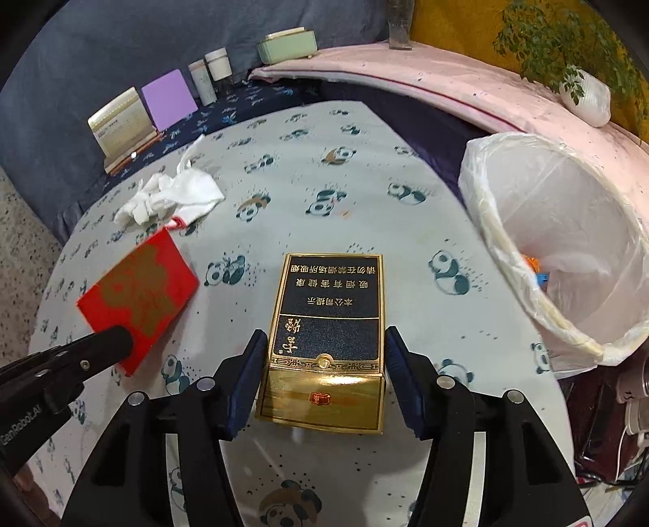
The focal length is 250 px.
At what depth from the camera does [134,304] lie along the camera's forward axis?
4.46 inches

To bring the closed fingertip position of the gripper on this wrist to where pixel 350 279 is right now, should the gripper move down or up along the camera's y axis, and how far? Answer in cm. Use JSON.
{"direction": "up", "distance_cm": 3.3}

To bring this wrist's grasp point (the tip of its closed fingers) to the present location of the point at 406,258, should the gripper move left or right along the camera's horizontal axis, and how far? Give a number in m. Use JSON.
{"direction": "right", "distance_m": 0.050}

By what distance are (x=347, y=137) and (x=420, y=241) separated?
0.176m

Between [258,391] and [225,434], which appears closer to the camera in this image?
[225,434]

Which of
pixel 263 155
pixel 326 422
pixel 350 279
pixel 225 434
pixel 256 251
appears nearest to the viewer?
pixel 225 434

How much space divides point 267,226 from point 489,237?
0.166 metres

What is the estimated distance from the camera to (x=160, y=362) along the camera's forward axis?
14.1cm

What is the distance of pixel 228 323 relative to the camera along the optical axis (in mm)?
151

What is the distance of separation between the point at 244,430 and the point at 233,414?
0.065 meters

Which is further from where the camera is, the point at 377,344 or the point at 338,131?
the point at 338,131

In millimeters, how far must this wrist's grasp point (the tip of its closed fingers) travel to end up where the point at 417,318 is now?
51

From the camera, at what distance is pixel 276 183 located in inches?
8.94

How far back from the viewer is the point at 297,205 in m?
0.202

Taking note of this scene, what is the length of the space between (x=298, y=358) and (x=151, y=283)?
0.102 m

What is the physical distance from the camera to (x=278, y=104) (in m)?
0.579

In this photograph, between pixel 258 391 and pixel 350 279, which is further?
pixel 350 279

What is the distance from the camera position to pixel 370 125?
0.916ft

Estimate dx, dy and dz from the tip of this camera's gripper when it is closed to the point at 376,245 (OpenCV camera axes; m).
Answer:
(0.032, -0.054, 0.035)

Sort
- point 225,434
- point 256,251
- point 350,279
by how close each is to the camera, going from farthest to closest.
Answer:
point 256,251
point 350,279
point 225,434

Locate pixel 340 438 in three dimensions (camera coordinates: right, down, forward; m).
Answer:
(0.007, 0.081, 0.104)

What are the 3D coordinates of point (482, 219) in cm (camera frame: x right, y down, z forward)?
(11.2, -3.8, 15.1)

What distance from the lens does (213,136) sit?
36.0 cm

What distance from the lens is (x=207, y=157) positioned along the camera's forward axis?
0.304 metres

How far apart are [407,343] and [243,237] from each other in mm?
143

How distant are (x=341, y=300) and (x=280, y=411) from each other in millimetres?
59

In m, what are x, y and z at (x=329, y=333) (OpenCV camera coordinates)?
(0.002, 0.027, 0.110)
